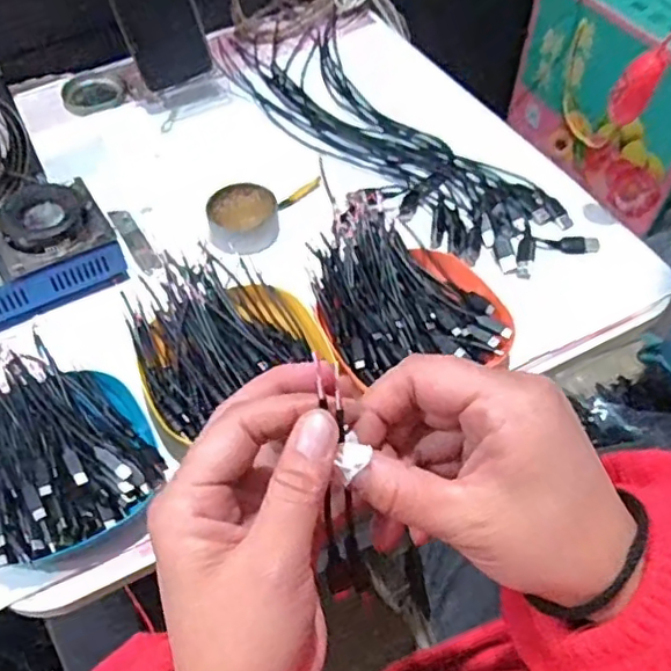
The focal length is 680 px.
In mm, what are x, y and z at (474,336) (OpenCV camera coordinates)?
(105, 4, 522)

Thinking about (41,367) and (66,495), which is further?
(41,367)

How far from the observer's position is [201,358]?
1.669 feet

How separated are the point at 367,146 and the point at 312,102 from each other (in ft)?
0.325

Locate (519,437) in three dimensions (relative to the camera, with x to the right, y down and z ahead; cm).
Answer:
(6.4, 3.6, 23.3)

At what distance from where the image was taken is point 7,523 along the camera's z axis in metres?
0.409

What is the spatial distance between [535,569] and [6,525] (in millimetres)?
331

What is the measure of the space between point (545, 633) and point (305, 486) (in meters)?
0.124

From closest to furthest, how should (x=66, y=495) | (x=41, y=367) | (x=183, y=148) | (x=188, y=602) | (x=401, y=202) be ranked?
(x=188, y=602) → (x=66, y=495) → (x=41, y=367) → (x=401, y=202) → (x=183, y=148)

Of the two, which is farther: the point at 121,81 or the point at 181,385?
the point at 121,81

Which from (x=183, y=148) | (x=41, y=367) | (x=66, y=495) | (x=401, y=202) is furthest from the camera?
(x=183, y=148)

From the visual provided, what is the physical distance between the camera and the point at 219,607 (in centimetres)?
21.3

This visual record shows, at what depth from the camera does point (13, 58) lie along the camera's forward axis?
797 mm

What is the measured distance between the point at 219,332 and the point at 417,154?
285 mm

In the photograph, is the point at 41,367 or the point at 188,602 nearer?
the point at 188,602

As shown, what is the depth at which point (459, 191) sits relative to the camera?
651 mm

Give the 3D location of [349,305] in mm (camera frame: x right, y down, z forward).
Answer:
(10, -19, 523)

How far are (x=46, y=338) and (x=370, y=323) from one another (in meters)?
0.239

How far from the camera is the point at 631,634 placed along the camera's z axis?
0.763 feet

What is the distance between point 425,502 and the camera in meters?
0.240

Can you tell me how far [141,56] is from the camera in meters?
0.744

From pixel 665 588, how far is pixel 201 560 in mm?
166

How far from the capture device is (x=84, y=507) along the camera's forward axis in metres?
0.421
